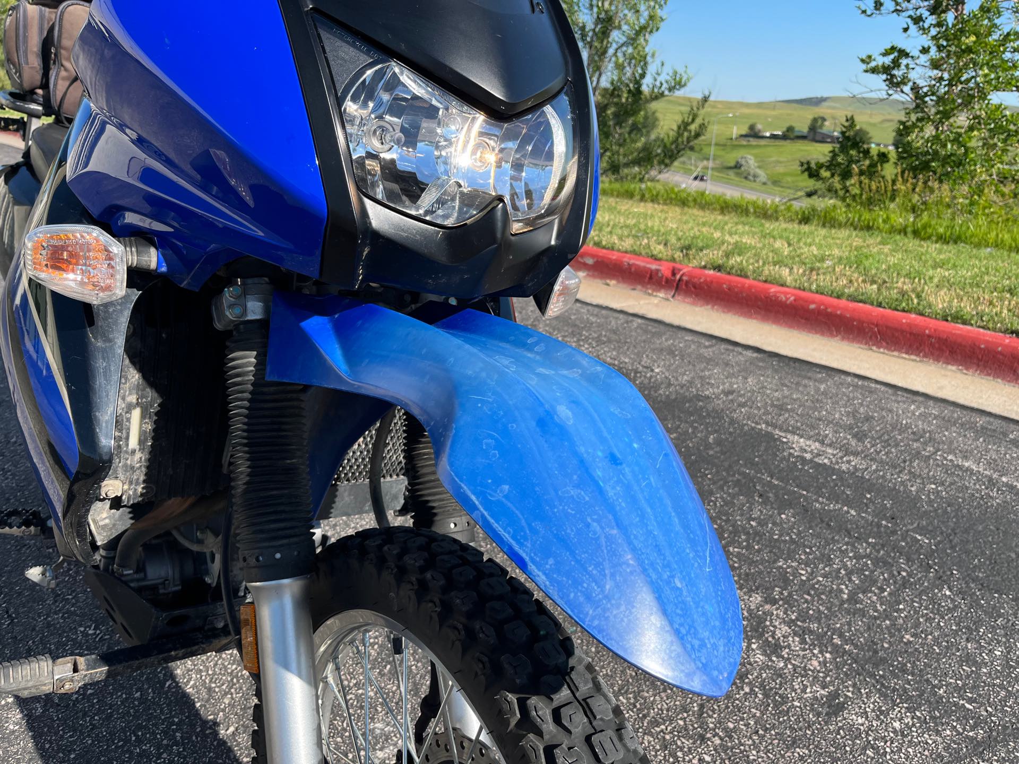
Query: What's the depth to the turn signal lens near x=76, y=262? Report lengths in m. Roughly is fine. Answer in a sentence.
Result: The turn signal lens near x=76, y=262 sits about 1.3 m away.
Query: Find the depth of the headlight lens near x=458, y=153. Report lengths in m. Roughly is fine. Answer in a sentence.
Result: Its depth is about 1.2 m.
Query: How far is the spot at x=322, y=362 from me, looking through this camera? Report lengths in m. Roughly is fine. Answer in a sentence.
Result: The depth is 1.3 m.
Query: Please estimate how far the spot at x=391, y=0 lies from the turn signal lens near x=76, y=262. Report lengths in m. Roughly is fine. Tell me briefly.
Result: About 0.4 m apart.
